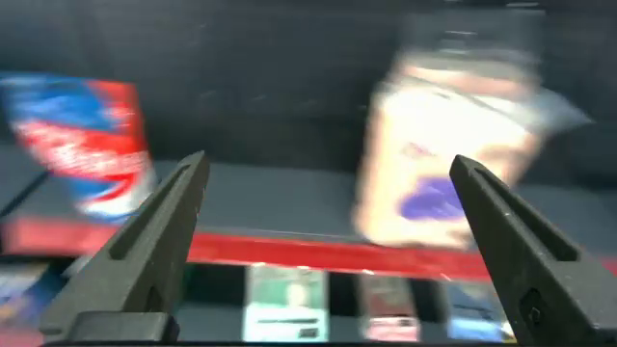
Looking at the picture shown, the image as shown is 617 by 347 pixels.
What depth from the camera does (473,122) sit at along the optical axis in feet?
0.88

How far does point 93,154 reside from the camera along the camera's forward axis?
0.34m

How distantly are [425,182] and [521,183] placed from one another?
28.6 centimetres

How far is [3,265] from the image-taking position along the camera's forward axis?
601mm

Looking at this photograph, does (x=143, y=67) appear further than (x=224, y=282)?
No

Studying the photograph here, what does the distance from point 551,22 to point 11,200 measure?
32.67 inches

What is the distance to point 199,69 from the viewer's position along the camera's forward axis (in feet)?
1.84

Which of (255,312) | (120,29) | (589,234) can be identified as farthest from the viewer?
(255,312)

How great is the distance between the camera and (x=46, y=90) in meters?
0.31

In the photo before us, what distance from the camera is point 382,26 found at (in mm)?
510

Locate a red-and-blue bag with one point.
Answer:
(82, 145)

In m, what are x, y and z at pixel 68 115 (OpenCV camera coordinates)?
(-0.246, -0.065, 0.319)

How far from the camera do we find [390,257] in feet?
1.31

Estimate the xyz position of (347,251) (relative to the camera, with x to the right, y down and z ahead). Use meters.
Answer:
(0.048, 0.092, 0.401)

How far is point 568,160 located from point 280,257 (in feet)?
1.78

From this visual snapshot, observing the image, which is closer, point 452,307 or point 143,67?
point 143,67

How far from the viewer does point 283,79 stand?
22.08 inches

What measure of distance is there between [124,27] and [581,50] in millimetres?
761
